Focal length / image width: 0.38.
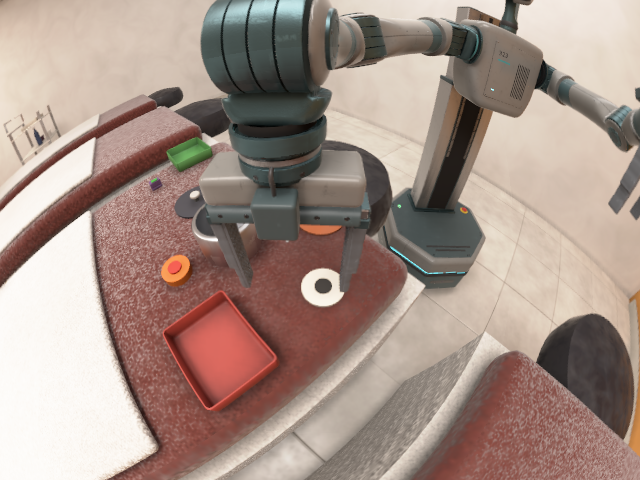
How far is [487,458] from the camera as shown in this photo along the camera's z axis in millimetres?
191

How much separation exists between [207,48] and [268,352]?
342 mm

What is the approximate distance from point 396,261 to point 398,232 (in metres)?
0.706

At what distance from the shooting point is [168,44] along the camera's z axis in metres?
2.189

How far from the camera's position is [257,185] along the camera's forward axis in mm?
172

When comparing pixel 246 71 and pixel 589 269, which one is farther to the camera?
pixel 589 269

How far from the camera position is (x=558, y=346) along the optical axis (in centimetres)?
33.7

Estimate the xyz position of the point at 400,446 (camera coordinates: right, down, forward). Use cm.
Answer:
(15.1, 38.8, 33.0)

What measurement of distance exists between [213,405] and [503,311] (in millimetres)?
1439

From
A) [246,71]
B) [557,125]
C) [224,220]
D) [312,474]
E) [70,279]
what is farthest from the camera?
[557,125]

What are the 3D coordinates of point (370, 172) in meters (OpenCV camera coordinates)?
(0.139, -0.185, 0.649)

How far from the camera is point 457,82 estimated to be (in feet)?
2.112

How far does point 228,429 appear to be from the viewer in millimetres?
248

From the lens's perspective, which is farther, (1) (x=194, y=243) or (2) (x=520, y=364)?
(1) (x=194, y=243)

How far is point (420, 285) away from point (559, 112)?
2.033m

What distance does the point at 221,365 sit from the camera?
0.979 ft

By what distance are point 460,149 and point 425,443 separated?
3.528 feet

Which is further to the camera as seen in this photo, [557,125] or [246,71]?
[557,125]

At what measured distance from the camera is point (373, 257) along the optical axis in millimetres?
435

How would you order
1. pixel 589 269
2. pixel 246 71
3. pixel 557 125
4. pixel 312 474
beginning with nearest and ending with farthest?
pixel 246 71 → pixel 312 474 → pixel 557 125 → pixel 589 269

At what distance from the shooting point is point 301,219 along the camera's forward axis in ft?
0.649

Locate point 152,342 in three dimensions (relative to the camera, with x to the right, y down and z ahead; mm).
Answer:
(-271, 166, 310)

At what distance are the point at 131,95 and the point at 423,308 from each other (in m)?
4.079
